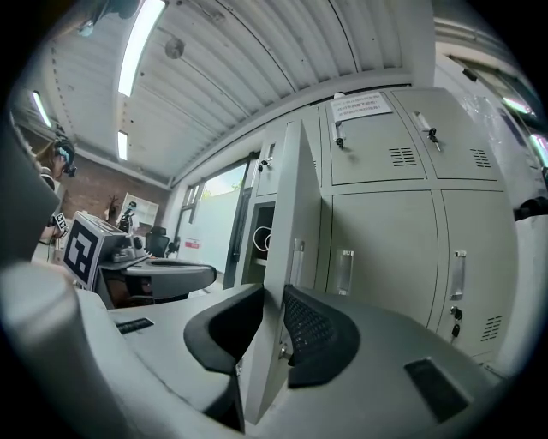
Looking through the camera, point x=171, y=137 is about 1.855 metres away.
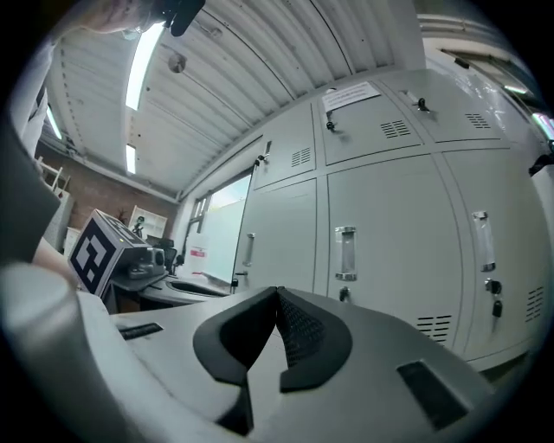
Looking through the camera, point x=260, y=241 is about 0.394 metres away.
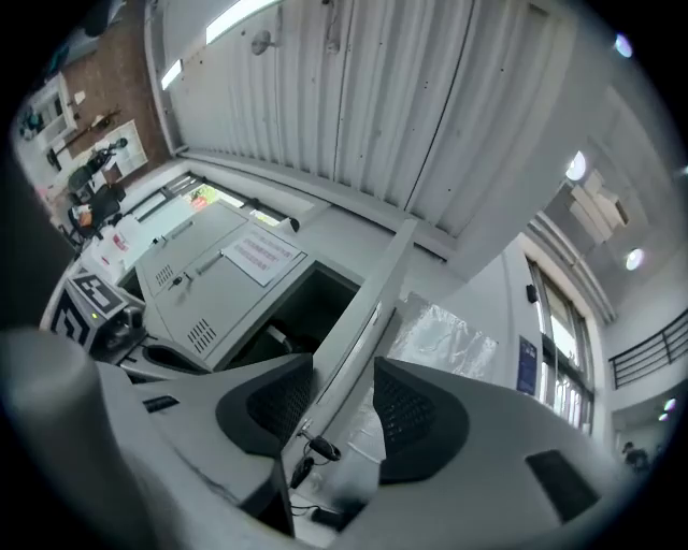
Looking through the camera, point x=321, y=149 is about 1.254 metres away.
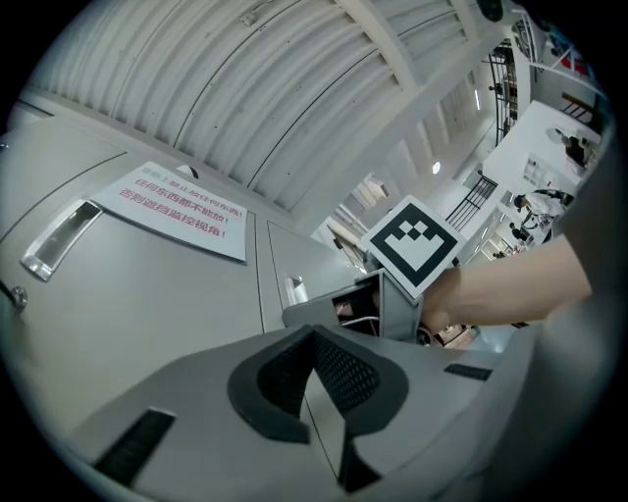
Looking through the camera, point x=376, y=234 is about 0.117 metres away.
